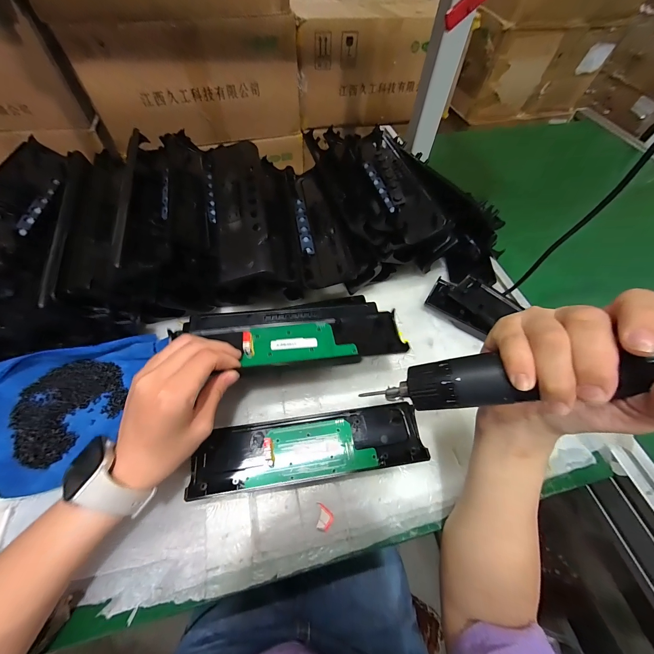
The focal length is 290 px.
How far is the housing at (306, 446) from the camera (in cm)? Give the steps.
Endpoints: (191, 469), (419, 432)
Real span ≈ 25.3 cm
Span in pixels = sqrt((419 - 191)^2 + (469 - 432)^2) = 231 px
Depth = focal length * real span / span in pixels = 290 * 25.3 / 231 = 31.8 cm
